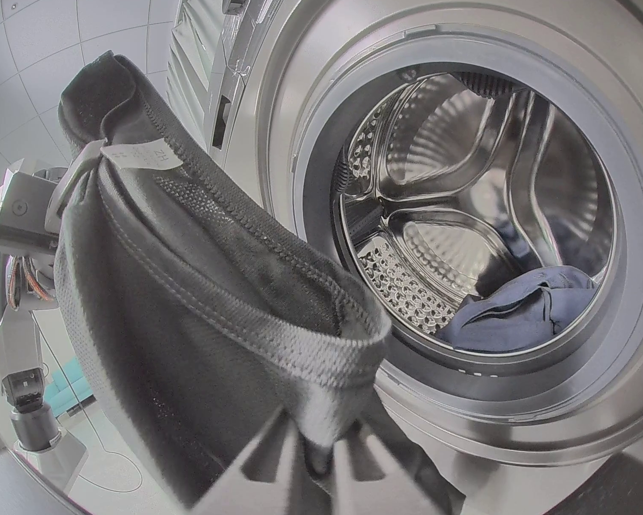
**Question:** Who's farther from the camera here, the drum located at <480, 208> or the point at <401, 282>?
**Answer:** point at <401, 282>

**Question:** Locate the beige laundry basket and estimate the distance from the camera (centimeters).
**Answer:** can't see any beige laundry basket

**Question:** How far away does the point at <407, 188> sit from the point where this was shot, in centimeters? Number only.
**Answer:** 45.1

